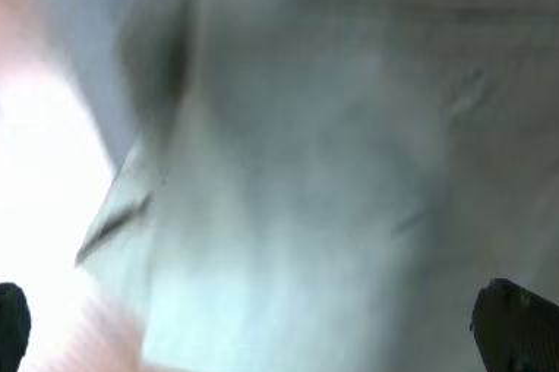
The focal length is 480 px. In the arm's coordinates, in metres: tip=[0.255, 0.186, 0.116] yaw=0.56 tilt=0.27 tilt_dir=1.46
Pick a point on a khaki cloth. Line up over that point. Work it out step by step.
Khaki cloth: pixel (369, 94)
Spot straight below the gripper: (220, 204)
Error right in the image ≈ 0.048 m
Error up in the image ≈ 0.034 m
Image right, in the arm's axes = (cos(yaw), sin(yaw)) = (cos(0.56), sin(0.56)) = (0.847, 0.531)
Image up, in the arm's axes = (-sin(yaw), cos(yaw)) = (-0.531, 0.847)
Move = error right · image right + error up · image up = 0.048 · (0.847, 0.531) + 0.034 · (-0.531, 0.847) = (0.023, 0.054) m
New position = tip + move = (0.255, 0.186) + (0.023, 0.054) = (0.278, 0.240) m
Distance to move = √(0.023² + 0.054²) = 0.059 m
Lined up to begin with (within 0.02 m)? 0.059 ≥ 0.02, so no
